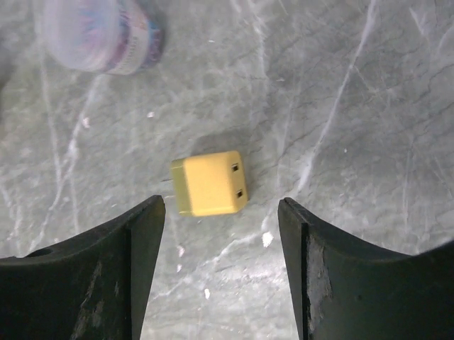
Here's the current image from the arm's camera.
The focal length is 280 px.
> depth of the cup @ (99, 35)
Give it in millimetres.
Maybe 171 millimetres.
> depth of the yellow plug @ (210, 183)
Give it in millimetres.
Maybe 181 millimetres.
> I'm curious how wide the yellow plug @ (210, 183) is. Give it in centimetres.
I'd estimate 5 centimetres.
